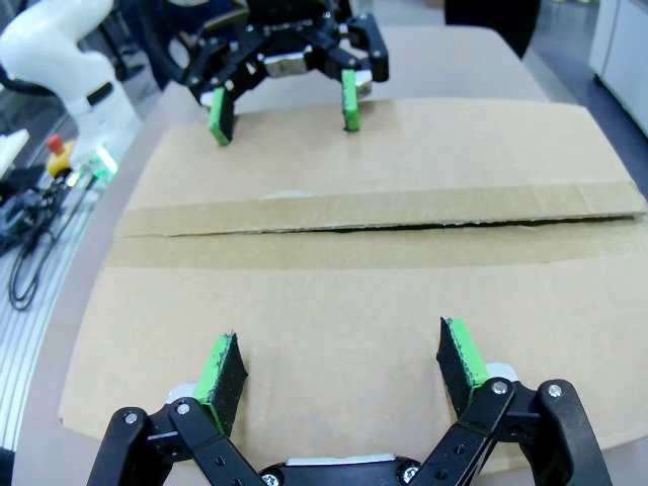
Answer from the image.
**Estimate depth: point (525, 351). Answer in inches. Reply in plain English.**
Point (525, 351) lies at roughly 5.3 inches from the camera.

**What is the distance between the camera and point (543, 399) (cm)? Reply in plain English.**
From the viewpoint of this photo, point (543, 399) is 7.9 centimetres away.

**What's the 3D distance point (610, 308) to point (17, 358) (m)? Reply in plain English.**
The direct distance between point (610, 308) and point (17, 358) works out to 0.732 metres.

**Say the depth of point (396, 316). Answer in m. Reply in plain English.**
The estimated depth of point (396, 316) from the camera is 0.154 metres.

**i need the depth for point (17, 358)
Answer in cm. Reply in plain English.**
Point (17, 358) is at a depth of 44.3 centimetres.

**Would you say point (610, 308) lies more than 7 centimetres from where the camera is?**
Yes.

